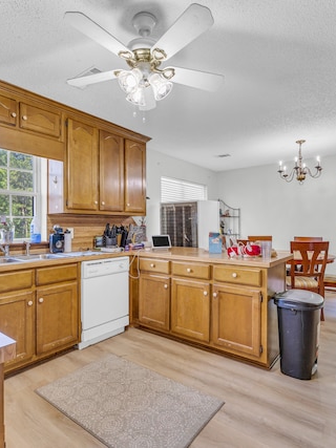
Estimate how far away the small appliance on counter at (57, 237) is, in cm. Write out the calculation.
Endpoints: (56, 225), (56, 253)
Physical size ~ 29.9 cm
Size in pixels = 253 - 225 = 28 px
Focal length ~ 290 px
Depth = focal length * physical size / size in pixels = 290 * 29.9 / 28 = 309.7 cm
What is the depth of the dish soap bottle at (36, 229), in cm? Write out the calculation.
Endpoints: (35, 216), (35, 243)
Physical size ~ 28.8 cm
Size in pixels = 243 - 216 = 27 px
Depth = focal length * physical size / size in pixels = 290 * 28.8 / 27 = 309.3 cm
